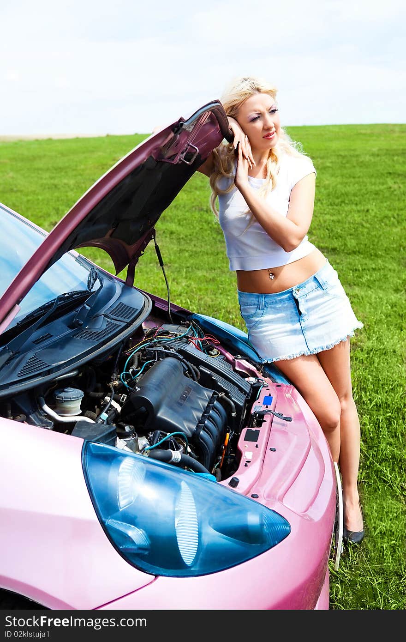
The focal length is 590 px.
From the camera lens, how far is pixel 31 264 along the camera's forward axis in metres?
1.94

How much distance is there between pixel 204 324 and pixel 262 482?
136 centimetres

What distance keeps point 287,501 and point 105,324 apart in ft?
3.40

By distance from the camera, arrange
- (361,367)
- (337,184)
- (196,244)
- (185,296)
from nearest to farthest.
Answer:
(361,367), (185,296), (196,244), (337,184)

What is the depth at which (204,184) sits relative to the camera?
14445mm

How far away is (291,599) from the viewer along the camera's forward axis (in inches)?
68.6

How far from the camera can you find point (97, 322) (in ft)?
8.15

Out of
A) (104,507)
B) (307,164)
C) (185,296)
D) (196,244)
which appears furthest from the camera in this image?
(196,244)

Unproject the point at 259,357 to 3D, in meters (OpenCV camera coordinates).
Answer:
(0.29, 0.19, 3.06)

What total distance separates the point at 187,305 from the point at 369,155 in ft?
44.9

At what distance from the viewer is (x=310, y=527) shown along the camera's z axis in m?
1.94

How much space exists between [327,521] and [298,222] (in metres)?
1.34

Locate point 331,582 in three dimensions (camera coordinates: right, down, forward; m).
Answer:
(0.59, 1.19, 2.70)

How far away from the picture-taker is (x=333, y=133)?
2389cm

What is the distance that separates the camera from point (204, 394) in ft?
8.20

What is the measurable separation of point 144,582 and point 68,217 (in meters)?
1.16

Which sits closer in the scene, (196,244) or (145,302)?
(145,302)

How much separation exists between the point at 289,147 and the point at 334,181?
38.9ft

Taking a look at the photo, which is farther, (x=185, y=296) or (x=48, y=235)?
(x=185, y=296)

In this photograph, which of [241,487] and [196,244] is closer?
[241,487]

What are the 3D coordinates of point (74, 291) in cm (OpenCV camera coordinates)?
(-58, -13, 266)

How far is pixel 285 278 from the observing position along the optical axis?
285cm
